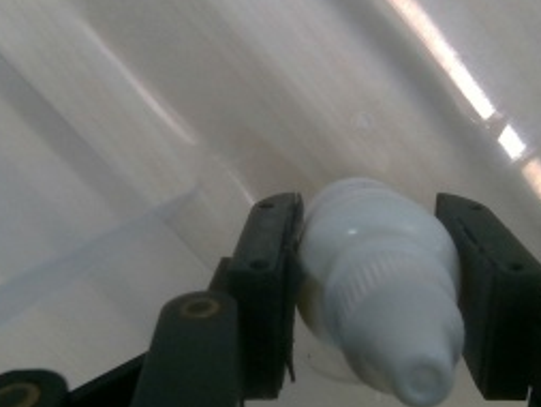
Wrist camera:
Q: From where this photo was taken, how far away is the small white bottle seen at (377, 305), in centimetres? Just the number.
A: 6.9
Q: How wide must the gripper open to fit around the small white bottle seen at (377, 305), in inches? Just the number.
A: 1.1
